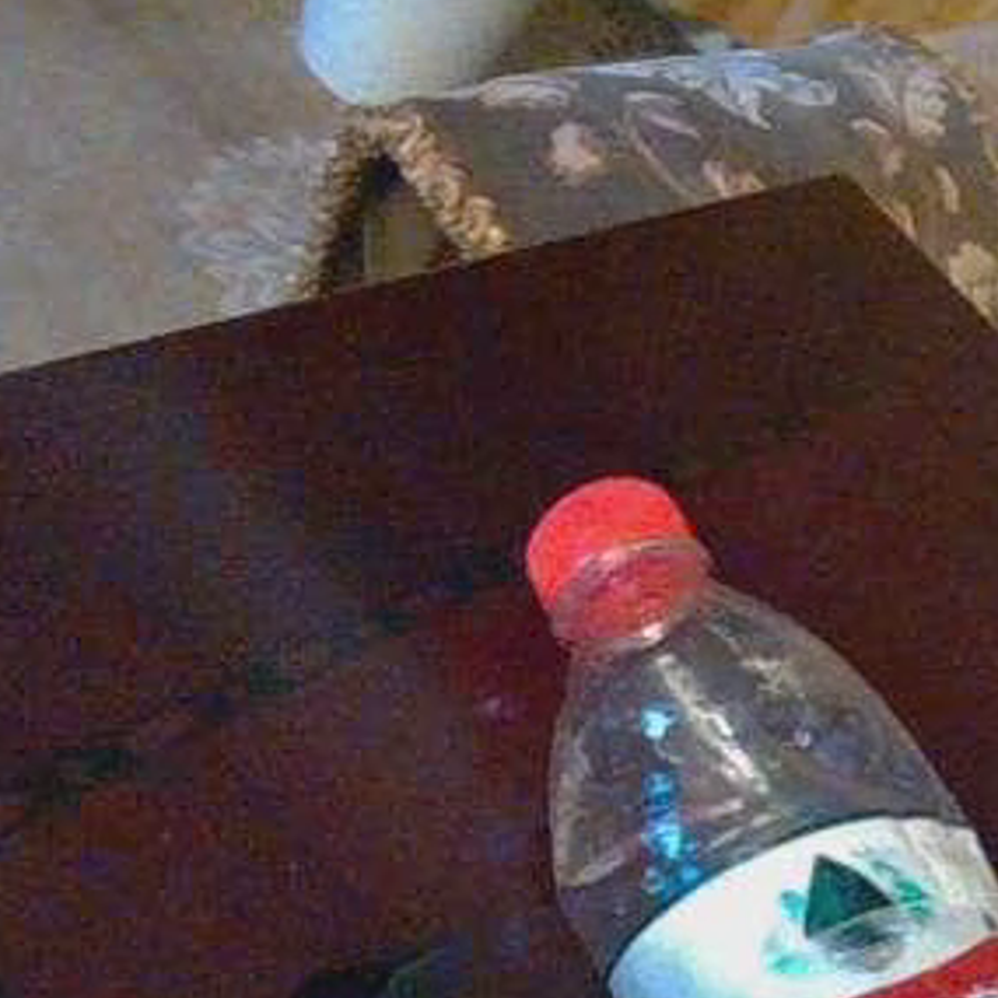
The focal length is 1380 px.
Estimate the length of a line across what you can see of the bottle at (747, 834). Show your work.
Actual size ≈ 6.3 cm
Opposite edges: (575, 932), (911, 743)
Size in the image = √((911 - 575)² + (932 - 743)²) = 386 px
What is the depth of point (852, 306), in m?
0.42
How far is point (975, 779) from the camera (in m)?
0.33
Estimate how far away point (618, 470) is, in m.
0.32
